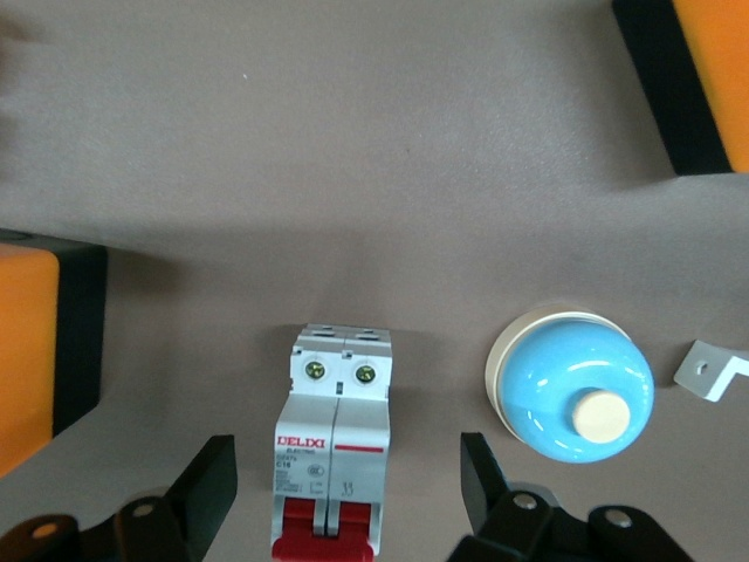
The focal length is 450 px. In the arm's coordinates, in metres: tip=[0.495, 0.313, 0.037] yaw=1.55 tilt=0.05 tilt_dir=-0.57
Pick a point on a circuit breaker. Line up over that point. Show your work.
Circuit breaker: at (335, 444)
Where the gripper would land: (347, 447)
Error right in the picture ≈ -0.001 m
Error up in the picture ≈ 0.015 m
Picture right, in the arm's axes = (cos(yaw), sin(yaw)) = (cos(1.55), sin(1.55)) = (0.021, 1.000)
Picture up, in the arm's axes = (-sin(yaw), cos(yaw)) = (-1.000, 0.021)
Move = error right * picture right + error up * picture up = -0.001 * (0.021, 1.000) + 0.015 * (-1.000, 0.021) = (-0.015, -0.001) m
New position = tip + move = (0.495, 0.313) + (-0.015, -0.001) = (0.480, 0.312) m
Distance to move = sqrt((-0.015)^2 + (-0.001)^2) = 0.015 m
Lined up to begin with (within 0.02 m)? 0.015 < 0.02, so yes
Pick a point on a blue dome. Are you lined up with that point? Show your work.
Blue dome: at (569, 393)
Where the gripper would land: (347, 447)
Error right in the picture ≈ 0.080 m
Error up in the picture ≈ 0.019 m
Picture right, in the arm's axes = (cos(yaw), sin(yaw)) = (cos(1.55), sin(1.55)) = (0.021, 1.000)
Picture up, in the arm's axes = (-sin(yaw), cos(yaw)) = (-1.000, 0.021)
Move = error right * picture right + error up * picture up = 0.080 * (0.021, 1.000) + 0.019 * (-1.000, 0.021) = (-0.017, 0.080) m
New position = tip + move = (0.495, 0.313) + (-0.017, 0.080) = (0.478, 0.393) m
Distance to move = sqrt((-0.017)^2 + 0.080^2) = 0.082 m
Lined up (within 0.02 m)? 0.082 >= 0.02, so no
